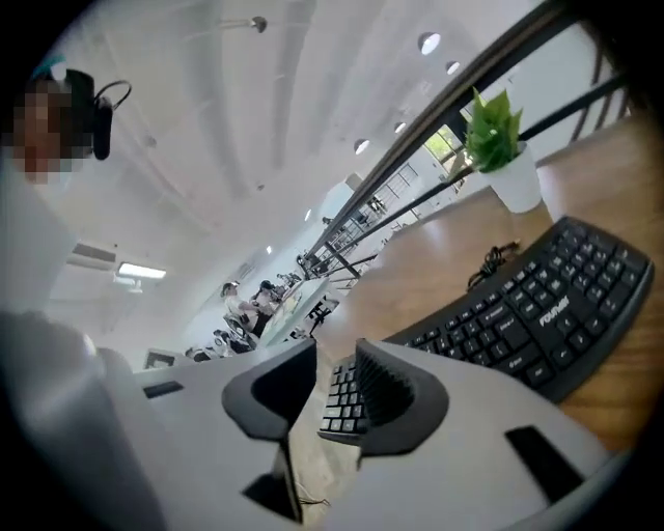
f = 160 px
> Can you tell how far the point at (205, 358) is from the camera?
(1) 248 centimeters
(2) 657 centimeters
(3) 404 centimeters
1
> Can you tell how far the point at (229, 378) is from the camera?
(1) 8 centimeters
(2) 5 centimeters
(3) 4 centimeters
2
> Can you tell how far the point at (249, 375) is from the camera?
(1) 12 centimeters
(2) 6 centimeters
2
